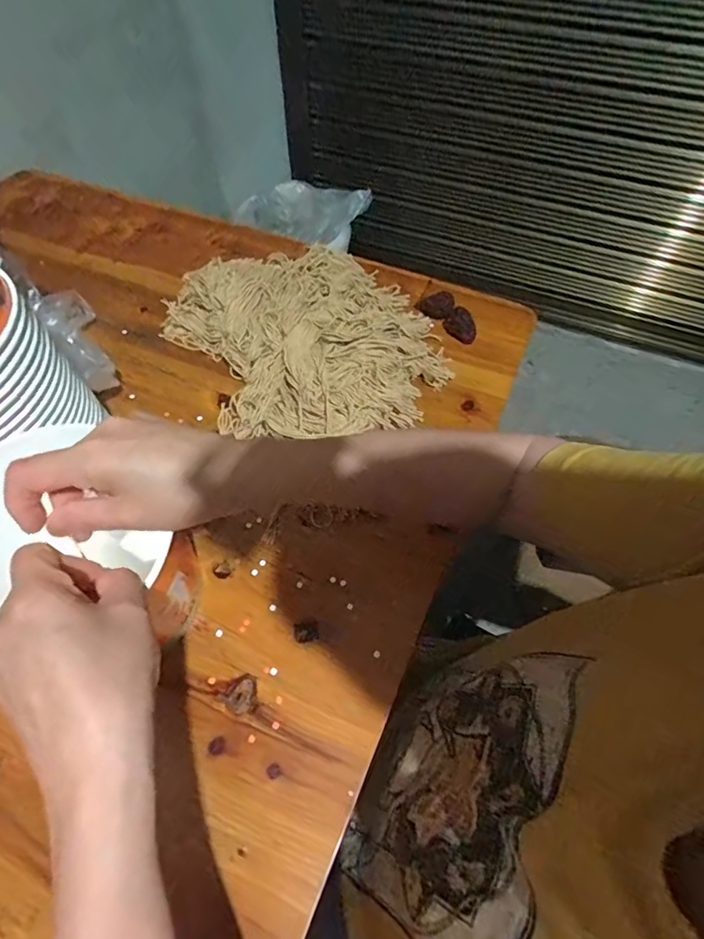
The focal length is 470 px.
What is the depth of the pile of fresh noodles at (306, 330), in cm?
52.9
